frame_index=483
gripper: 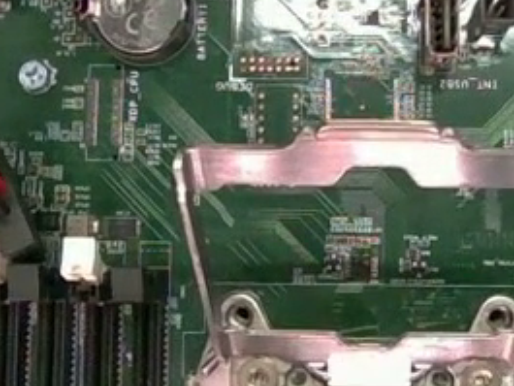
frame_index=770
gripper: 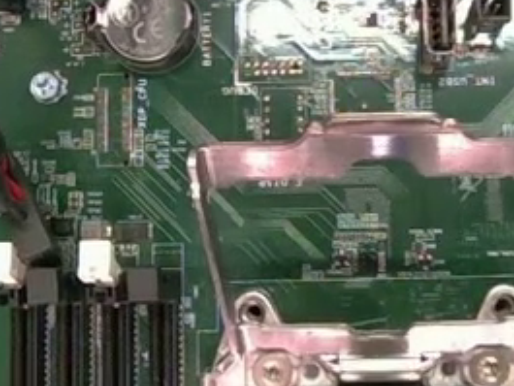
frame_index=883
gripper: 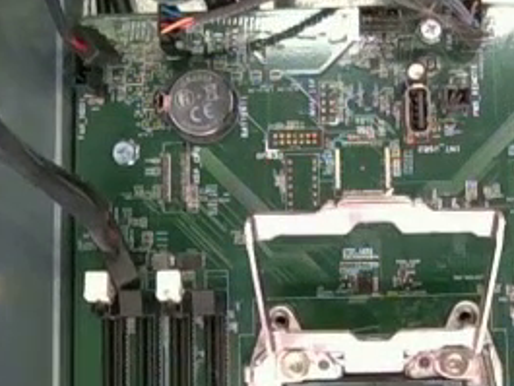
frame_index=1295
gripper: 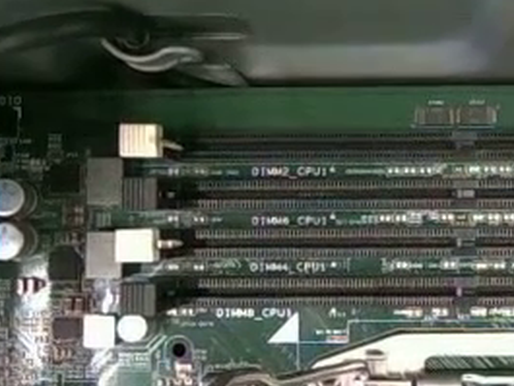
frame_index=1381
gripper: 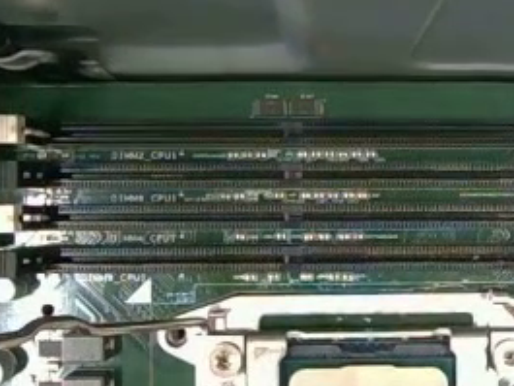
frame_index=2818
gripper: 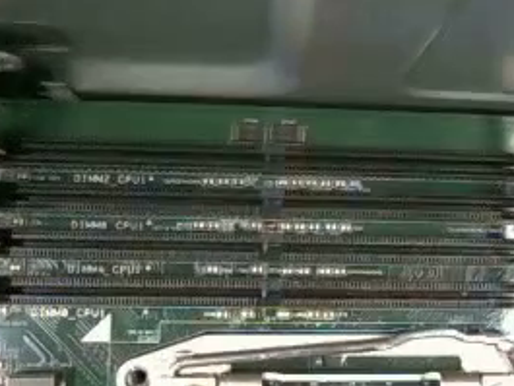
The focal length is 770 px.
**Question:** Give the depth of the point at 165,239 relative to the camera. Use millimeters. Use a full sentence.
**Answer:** The z-distance from the camera to the point at 165,239 is 178 millimeters.

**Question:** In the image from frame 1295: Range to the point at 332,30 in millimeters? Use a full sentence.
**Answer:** The distance from the camera to the point at 332,30 is 138 millimeters.

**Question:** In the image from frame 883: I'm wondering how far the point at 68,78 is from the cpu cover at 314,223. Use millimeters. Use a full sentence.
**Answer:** The 3D distance between the cpu cover at 314,223 and the point at 68,78 comes to 89 millimeters.

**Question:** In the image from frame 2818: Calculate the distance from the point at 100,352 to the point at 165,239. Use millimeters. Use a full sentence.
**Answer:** A string stretched from the point at 100,352 to the point at 165,239 would measure 29 millimeters.

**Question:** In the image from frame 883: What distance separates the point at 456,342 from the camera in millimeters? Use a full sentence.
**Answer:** The camera's distance to the point at 456,342 comes out to 221 millimeters.

